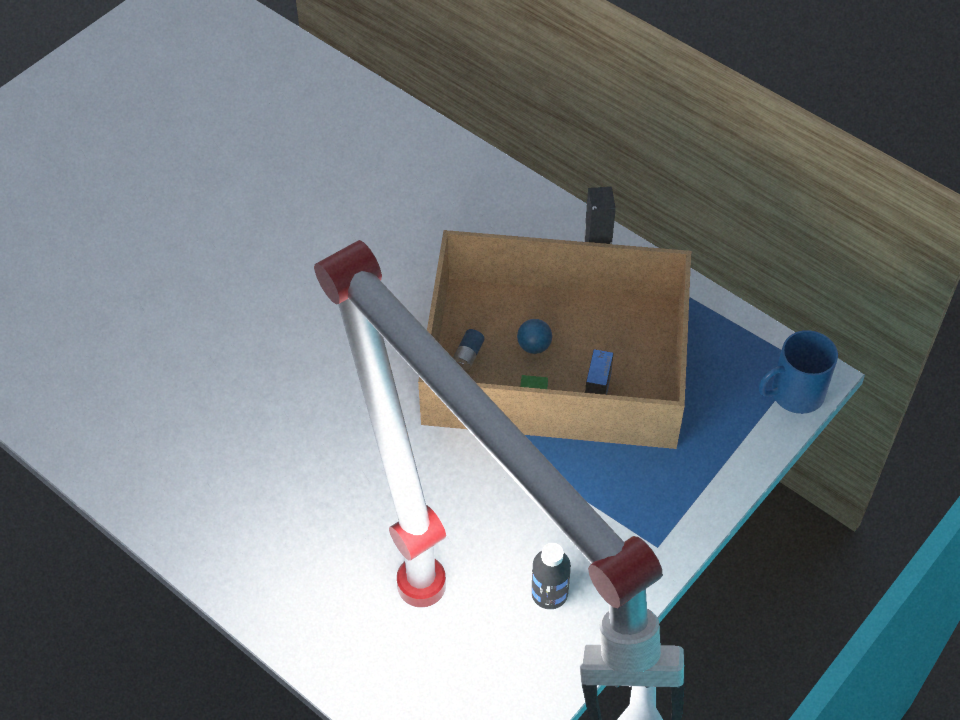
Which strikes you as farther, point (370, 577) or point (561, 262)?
point (561, 262)

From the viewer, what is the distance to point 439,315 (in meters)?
2.455

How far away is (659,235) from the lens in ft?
10.070

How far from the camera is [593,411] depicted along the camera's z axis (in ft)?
7.582

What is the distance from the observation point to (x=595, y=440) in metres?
2.376

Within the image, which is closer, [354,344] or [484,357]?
[354,344]

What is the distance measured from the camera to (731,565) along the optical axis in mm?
3249

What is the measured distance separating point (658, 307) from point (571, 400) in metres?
0.317

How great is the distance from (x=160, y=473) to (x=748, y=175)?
1.178 m

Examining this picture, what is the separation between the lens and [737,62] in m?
4.127

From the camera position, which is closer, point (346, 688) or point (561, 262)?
point (346, 688)

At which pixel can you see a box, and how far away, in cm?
(599, 372), 237.2 cm

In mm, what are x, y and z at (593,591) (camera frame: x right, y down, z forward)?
(166, 338, 2229)

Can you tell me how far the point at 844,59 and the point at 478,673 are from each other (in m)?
2.541

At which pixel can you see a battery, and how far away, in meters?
(468, 348), 2.439 meters

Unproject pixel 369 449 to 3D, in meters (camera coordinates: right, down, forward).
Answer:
(-0.172, 0.139, 2.372)

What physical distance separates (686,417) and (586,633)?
1.337 ft

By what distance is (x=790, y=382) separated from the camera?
2354 mm

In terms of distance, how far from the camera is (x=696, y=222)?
296.0 centimetres
